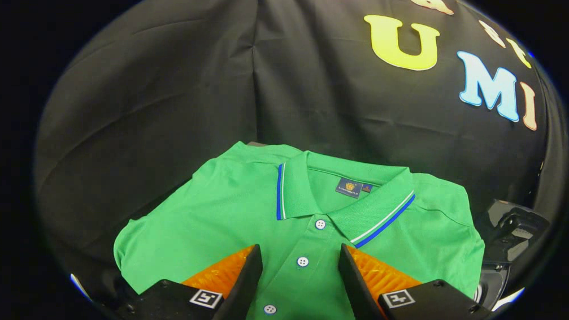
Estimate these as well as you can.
Find the depth of point (341, 261).
[A] 4 in
[B] 8 in

A

Find the depth of the folded green polo shirt at (255, 216).
[A] 4 in
[B] 7 in

B

Find the depth of point (350, 289).
[A] 7 in
[B] 3 in

B

Find the depth of point (204, 145).
[A] 46 in
[B] 26 in

B

